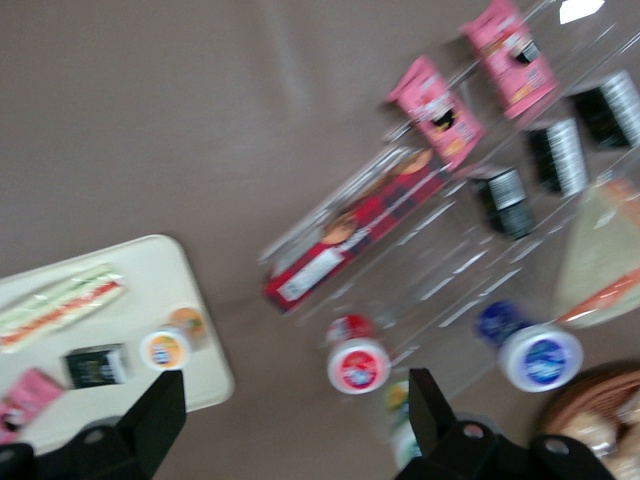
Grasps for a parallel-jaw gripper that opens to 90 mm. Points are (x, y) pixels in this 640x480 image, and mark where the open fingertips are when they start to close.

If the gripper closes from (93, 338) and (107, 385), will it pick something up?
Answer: Yes

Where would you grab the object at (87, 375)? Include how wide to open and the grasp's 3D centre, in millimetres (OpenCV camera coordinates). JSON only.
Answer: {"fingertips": [[94, 333], [111, 388]], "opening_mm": 87, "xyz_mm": [-316, 173, 545]}

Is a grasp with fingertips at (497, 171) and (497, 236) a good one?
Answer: No

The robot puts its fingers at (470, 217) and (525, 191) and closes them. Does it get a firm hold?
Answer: Yes

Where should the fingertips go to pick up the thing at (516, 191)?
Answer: [[494, 243], [500, 160]]

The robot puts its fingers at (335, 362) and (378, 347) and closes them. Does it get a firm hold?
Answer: No

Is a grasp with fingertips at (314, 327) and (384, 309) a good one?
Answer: No

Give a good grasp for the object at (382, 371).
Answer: [[319, 363], [394, 346]]

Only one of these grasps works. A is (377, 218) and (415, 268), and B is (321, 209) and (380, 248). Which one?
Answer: B

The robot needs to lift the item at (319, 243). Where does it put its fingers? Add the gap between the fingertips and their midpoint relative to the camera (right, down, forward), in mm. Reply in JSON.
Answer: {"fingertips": [[332, 208], [369, 251]], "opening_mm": 66, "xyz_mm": [31, -12, 443]}

